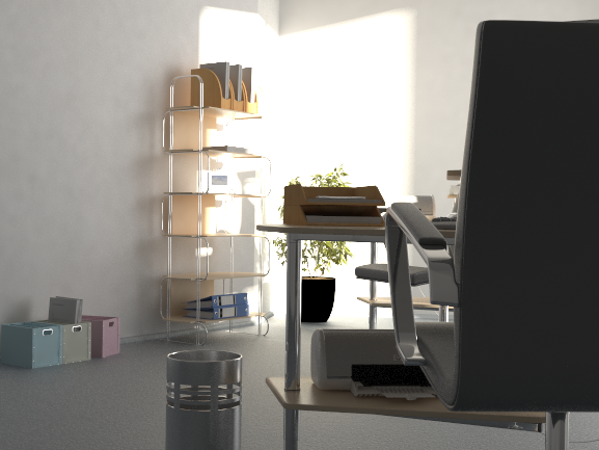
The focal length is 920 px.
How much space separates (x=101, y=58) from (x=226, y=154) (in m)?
0.94

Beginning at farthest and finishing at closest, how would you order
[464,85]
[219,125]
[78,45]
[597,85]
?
[464,85], [219,125], [78,45], [597,85]

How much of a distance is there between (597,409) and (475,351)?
0.23m

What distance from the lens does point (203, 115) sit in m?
5.74

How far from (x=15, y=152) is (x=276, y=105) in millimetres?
2732

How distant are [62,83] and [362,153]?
2.72m

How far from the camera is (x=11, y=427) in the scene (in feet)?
10.5

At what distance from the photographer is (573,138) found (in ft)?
4.50

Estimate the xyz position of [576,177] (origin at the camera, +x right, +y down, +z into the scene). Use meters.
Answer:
(0.41, -0.07, 1.39)

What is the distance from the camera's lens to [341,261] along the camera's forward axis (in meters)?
6.50

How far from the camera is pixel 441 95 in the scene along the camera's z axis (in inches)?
272

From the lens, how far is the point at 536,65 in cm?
133

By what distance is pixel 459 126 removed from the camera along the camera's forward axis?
271 inches

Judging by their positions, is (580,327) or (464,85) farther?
(464,85)

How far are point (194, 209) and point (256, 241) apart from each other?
800 millimetres

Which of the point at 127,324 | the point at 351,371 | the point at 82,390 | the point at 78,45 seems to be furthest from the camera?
the point at 127,324

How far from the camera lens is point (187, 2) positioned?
574cm

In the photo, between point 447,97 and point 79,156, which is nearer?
point 79,156

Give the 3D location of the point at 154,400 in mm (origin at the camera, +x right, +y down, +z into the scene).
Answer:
(-589, 710, 3721)

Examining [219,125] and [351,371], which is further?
[219,125]

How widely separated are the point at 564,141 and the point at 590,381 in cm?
37

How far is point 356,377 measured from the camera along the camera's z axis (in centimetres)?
255

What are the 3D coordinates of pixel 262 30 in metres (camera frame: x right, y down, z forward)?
(-0.26, -1.37, 6.46)
